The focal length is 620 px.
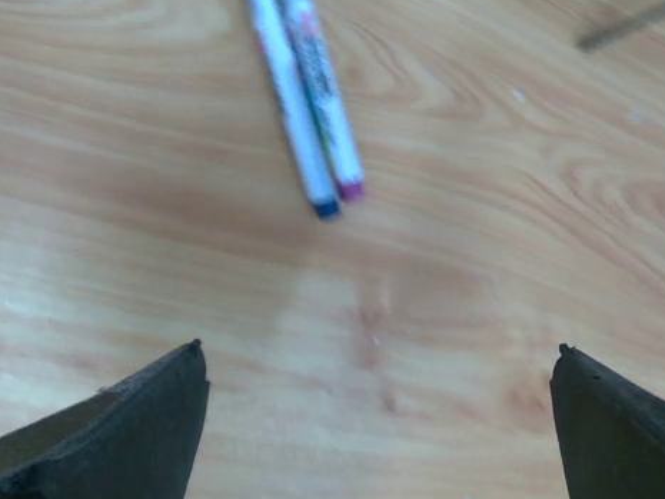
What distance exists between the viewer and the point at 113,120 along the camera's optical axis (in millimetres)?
215

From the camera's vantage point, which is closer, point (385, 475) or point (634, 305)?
point (385, 475)

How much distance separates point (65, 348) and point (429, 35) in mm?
178

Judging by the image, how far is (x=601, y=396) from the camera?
110 millimetres

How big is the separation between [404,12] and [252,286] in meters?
0.122

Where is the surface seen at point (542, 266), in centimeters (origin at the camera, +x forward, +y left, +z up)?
(26.7, -9.3, -0.8)

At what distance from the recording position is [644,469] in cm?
9.1

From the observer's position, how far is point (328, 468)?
240 mm

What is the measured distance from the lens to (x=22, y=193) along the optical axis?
20.8 centimetres

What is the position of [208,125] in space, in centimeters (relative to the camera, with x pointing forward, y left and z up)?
(22.4, 4.3, 4.3)

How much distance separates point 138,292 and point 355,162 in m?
0.089

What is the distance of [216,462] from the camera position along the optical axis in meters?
0.228

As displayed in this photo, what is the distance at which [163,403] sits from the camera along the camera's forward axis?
119 mm

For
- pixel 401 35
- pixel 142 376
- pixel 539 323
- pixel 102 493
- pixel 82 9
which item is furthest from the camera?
pixel 539 323

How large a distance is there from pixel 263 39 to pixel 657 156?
0.191 metres

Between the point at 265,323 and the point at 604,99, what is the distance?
0.595ft

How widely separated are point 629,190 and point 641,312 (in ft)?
0.193

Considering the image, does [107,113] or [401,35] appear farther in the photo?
[401,35]

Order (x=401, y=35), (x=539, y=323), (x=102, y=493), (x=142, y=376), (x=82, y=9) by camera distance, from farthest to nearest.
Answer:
(x=539, y=323)
(x=401, y=35)
(x=82, y=9)
(x=142, y=376)
(x=102, y=493)

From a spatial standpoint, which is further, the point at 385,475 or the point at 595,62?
the point at 595,62

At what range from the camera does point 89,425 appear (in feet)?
0.312

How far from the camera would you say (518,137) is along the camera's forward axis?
10.29 inches

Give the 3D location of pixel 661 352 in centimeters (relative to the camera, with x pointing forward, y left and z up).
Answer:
(28.9, -16.3, -5.1)
